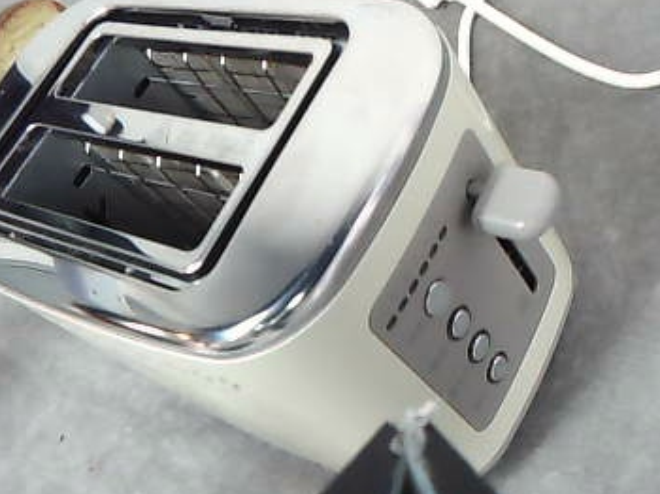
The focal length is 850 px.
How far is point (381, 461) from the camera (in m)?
0.11
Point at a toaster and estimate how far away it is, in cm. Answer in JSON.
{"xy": [263, 193], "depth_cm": 29.0}
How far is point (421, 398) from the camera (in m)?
0.33
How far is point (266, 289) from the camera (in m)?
0.27
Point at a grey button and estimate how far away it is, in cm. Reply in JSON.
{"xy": [498, 372], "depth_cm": 35.9}
